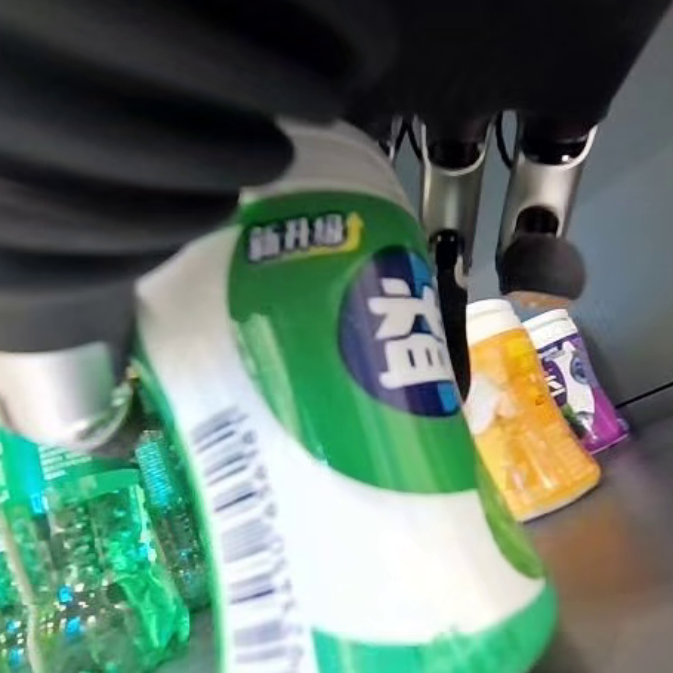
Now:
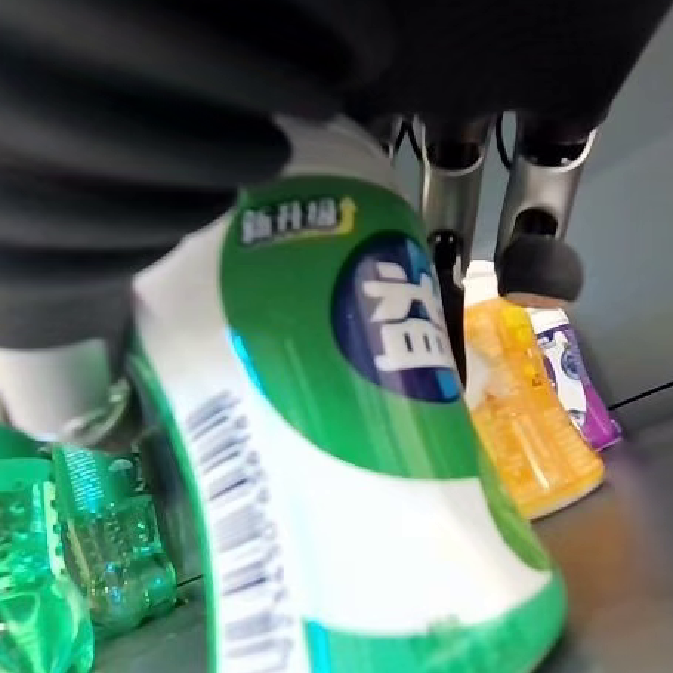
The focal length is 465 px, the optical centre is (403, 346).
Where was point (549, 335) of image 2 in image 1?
[558, 344]
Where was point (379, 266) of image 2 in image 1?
moved
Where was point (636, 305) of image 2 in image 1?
[641, 313]
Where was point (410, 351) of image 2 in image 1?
moved
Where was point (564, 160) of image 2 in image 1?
on the gripper
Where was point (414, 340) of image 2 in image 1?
moved
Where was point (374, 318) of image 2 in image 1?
moved
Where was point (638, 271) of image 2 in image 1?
[642, 282]
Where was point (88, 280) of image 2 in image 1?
on the gripper
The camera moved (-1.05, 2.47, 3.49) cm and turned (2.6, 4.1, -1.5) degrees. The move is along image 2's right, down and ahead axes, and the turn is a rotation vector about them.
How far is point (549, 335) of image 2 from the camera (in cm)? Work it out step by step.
Same point in image 1: (558, 344)
Lens distortion: small
Without the rotation = (558, 344) rotated by (-2.6, -4.1, 1.5) degrees = (522, 368)
Disparity in y = 368 - 335 = 33 px
Pixels from centre = 368 - 346 = 22 px
Depth = (focal length × move down - pixels from centre × move ahead) / disparity = (465 × 2.47 - 22 × 3.49) / 33 = (1148.55 - 76.78) / 33 = 1071.77 / 33 = 32.5 cm
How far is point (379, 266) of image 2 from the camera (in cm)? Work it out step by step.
Same point in image 1: it moved, so can't triangulate
Depth by eye ≈ 6.9 cm
